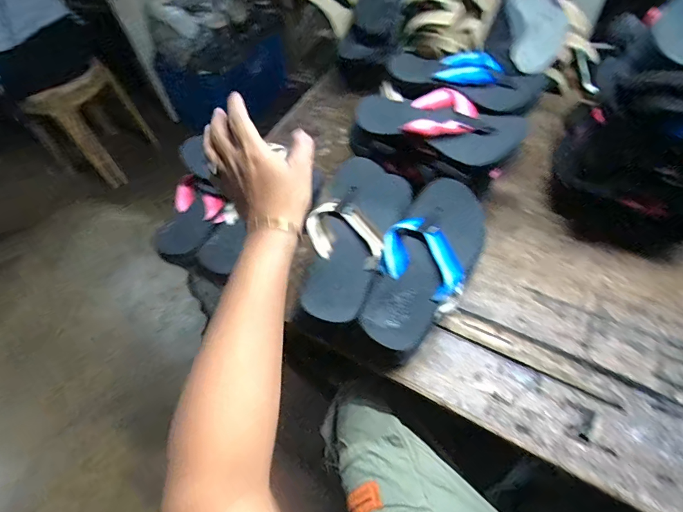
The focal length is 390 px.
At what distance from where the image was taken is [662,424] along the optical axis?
46.5 centimetres

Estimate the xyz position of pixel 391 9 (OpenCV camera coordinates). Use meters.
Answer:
(0.093, -0.457, 0.720)

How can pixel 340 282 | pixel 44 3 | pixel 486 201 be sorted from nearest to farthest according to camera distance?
pixel 340 282 → pixel 486 201 → pixel 44 3

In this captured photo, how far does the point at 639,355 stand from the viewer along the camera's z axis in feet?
1.66

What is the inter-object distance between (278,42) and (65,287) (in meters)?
1.40

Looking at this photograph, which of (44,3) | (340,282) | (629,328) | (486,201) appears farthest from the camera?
(44,3)

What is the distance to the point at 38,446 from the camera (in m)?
1.16

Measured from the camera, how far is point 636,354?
50.6 cm

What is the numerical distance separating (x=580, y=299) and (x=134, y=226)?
1.53 meters

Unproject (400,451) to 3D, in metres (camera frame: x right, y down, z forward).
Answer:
(0.078, 0.257, 0.511)

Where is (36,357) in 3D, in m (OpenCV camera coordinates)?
(-1.003, 0.334, 1.275)

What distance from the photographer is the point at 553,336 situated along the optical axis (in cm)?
52.4

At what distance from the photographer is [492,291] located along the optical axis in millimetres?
566

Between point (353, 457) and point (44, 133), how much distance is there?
5.956 ft

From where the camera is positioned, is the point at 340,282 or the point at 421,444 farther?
the point at 421,444

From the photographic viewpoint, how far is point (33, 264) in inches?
54.49

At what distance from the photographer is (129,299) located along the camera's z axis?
1.45 meters

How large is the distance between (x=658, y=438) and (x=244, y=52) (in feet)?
6.33

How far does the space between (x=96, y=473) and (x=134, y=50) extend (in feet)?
5.30

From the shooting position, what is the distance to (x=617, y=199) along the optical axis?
23.21 inches

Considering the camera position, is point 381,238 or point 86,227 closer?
point 381,238

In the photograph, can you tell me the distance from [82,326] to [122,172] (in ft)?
2.25

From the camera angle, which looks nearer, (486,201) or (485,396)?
(485,396)
